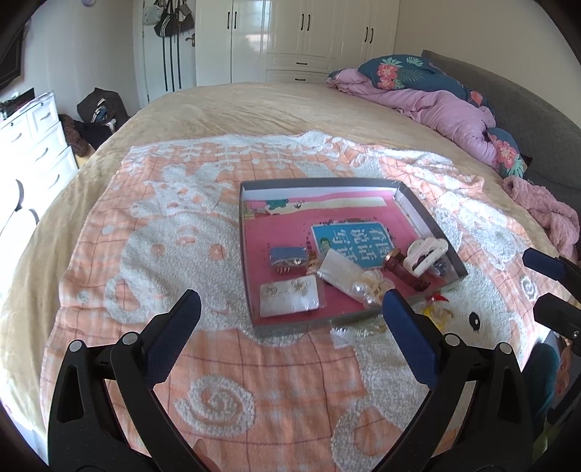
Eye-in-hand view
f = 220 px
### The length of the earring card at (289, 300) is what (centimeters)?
Looks like 6.9 cm.

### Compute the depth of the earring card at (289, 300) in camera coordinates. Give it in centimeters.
Roughly 22.6 cm.

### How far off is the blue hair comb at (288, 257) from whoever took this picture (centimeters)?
Its depth is about 25.3 cm.

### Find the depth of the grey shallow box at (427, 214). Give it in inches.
About 13.2 in from the camera.

